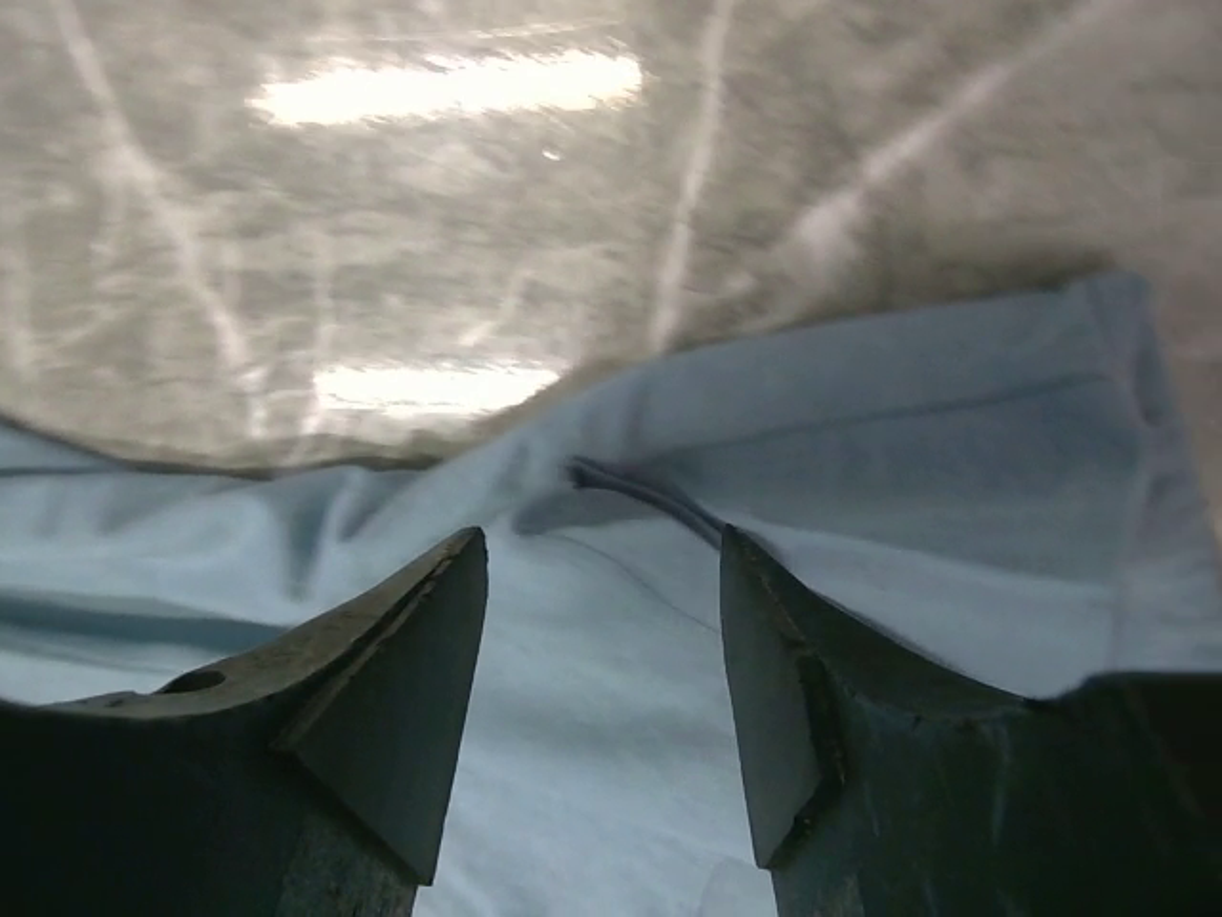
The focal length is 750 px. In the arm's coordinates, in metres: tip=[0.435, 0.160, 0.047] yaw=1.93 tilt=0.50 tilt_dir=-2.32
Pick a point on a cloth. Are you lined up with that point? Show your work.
Cloth: pixel (969, 472)
Where the gripper would land: (622, 506)
Error right in the image ~ 0.069 m
Error up in the image ~ 0.016 m
Image right, in the arm's axes = (cos(yaw), sin(yaw)) = (cos(1.93), sin(1.93)) = (-0.352, 0.936)
Image up, in the arm's axes = (-sin(yaw), cos(yaw)) = (-0.936, -0.352)
Move = error right * image right + error up * image up = 0.069 * (-0.352, 0.936) + 0.016 * (-0.936, -0.352) = (-0.039, 0.059) m
New position = tip + move = (0.435, 0.160) + (-0.039, 0.059) = (0.396, 0.219) m
Distance to move = sqrt((-0.039)**2 + 0.059**2) = 0.071 m
Lined up (within 0.02 m)? 0.071 >= 0.02, so no
